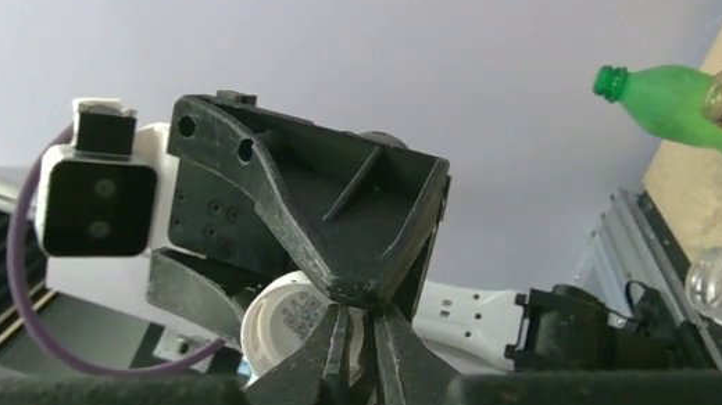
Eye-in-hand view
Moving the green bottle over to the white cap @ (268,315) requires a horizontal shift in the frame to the left.
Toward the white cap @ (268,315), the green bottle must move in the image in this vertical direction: down.
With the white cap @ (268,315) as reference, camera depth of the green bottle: farther.
